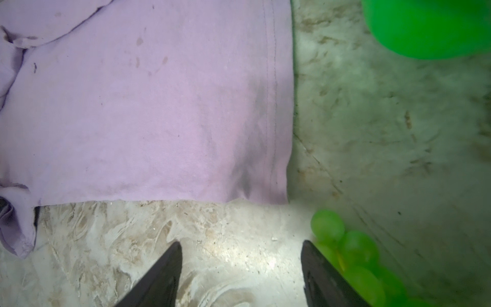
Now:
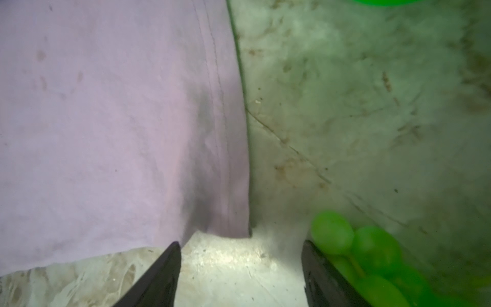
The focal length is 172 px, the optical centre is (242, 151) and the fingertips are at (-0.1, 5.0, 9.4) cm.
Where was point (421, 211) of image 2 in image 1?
[419, 236]
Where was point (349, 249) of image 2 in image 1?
[337, 243]
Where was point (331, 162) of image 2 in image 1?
[346, 176]
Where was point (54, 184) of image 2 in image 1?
[130, 141]
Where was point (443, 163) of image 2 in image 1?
[447, 199]
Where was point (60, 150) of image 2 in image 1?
[140, 114]
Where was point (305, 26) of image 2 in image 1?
[345, 62]
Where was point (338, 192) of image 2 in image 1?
[347, 202]
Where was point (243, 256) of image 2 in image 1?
[257, 235]
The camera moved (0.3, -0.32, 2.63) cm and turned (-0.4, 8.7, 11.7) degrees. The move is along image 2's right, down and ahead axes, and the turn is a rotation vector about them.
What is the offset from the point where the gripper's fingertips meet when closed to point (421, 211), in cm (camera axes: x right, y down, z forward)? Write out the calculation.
Match in image 1: (419, 236)
Lens distortion: small
Corrected for the turn = (419, 236) rotated by (0.4, -8.7, -11.7) degrees = (383, 193)
Disparity in x = 383 - 421 = -38 px
Pixels from centre = 383 - 242 = 141 px
Depth = (focal length * move right - pixels from centre * move ahead) / disparity = (172 * 0.3 - 141 * 2.63) / (-38) = (51.6 - 370.83) / (-38) = -319.23 / (-38) = 8.4 cm
Right of the camera ~ 8.8 cm
Down from the camera ~ 2.7 cm
From the fingertips = (right, down, depth) - fingertips = (8.8, 2.7, 8.4) - (-0.1, 5.0, 9.4) = (8.9, -2.3, -1.0) cm
Between the fingers? no
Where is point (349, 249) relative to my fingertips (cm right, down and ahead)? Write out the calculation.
Match in image 1: (337, 243)
Lens distortion: small
Corrected for the turn = (337, 243) rotated by (0.4, -8.7, -11.7) degrees = (320, 218)
Disparity in y = 218 - 249 = -31 px
Pixels from centre = 218 - 151 = 67 px
Depth = (focal length * move down - pixels from centre * move ahead) / disparity = (172 * (-0.32) - 67 * 2.63) / (-31) = (-55.04 - 176.21) / (-31) = -231.25 / (-31) = 7.5 cm
Right of the camera ~ 4.6 cm
Down from the camera ~ 4.0 cm
From the fingertips = (right, down, depth) - fingertips = (4.6, 4.0, 7.5) - (-0.1, 5.0, 9.4) = (4.7, -1.0, -1.9) cm
Between the fingers? no
